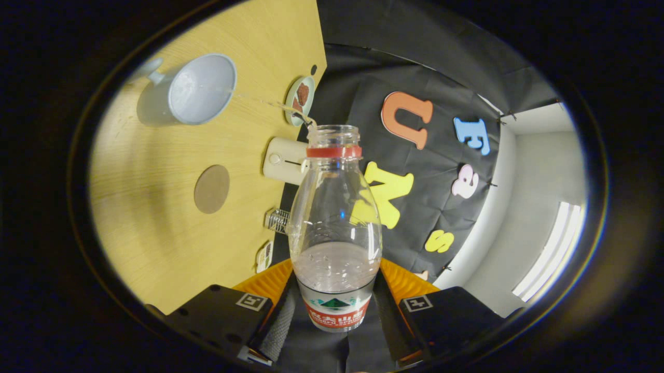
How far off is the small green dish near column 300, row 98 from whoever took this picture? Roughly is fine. about 0.46 m
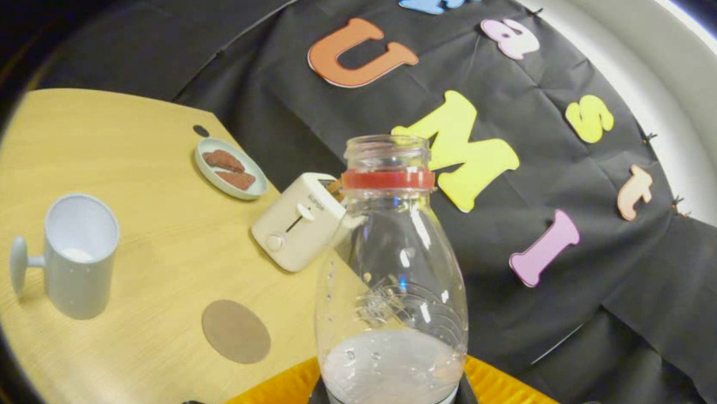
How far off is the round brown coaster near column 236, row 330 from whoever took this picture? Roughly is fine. about 0.30 m
